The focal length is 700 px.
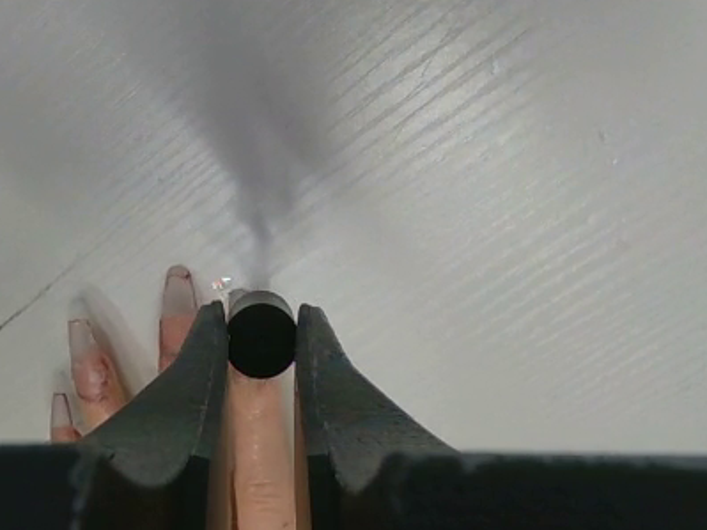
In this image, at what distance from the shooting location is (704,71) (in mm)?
162

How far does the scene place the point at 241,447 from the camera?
0.636 feet

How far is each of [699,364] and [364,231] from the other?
0.109 metres

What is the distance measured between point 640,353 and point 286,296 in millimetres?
103

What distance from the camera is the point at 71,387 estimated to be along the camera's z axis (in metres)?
0.199

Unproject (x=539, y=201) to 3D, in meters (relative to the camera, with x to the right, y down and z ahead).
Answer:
(0.046, -0.016, 0.178)

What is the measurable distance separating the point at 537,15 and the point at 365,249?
68mm

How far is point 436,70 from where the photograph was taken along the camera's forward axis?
0.157 metres

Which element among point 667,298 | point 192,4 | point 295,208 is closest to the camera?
point 192,4

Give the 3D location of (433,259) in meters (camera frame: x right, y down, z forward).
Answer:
(0.020, -0.002, 0.185)

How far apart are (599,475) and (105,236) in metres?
0.158

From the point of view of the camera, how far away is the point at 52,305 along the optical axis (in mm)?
184

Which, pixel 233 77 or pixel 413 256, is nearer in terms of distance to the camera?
pixel 233 77

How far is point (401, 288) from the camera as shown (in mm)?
190

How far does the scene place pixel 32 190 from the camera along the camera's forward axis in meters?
0.164

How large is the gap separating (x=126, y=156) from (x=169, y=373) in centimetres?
7.7

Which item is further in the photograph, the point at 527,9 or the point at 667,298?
the point at 667,298

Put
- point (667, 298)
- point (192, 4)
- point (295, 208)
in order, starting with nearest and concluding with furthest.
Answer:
point (192, 4) → point (295, 208) → point (667, 298)

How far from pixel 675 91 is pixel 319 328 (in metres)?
0.101

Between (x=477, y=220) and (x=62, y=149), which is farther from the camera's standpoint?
(x=477, y=220)

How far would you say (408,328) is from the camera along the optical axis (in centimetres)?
19.8

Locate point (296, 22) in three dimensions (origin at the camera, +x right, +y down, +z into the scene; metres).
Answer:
(-0.012, -0.052, 0.148)

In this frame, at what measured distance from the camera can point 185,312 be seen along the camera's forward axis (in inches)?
7.26
